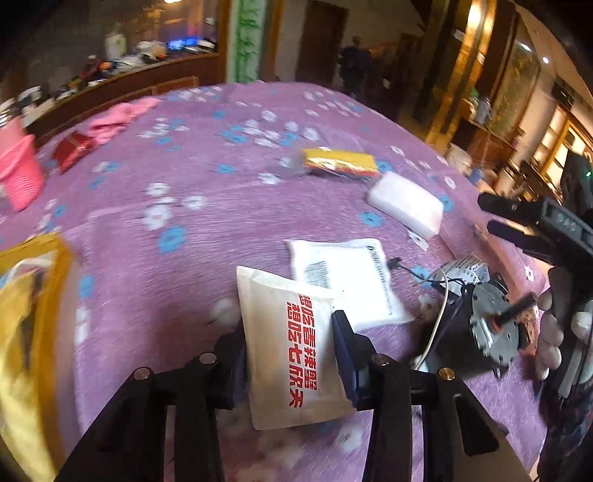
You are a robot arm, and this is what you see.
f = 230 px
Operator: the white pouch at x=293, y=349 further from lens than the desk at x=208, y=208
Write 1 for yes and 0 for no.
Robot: 0
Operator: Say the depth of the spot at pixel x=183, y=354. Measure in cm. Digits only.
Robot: 11.2
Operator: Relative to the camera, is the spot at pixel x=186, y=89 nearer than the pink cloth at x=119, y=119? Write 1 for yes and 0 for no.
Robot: 0
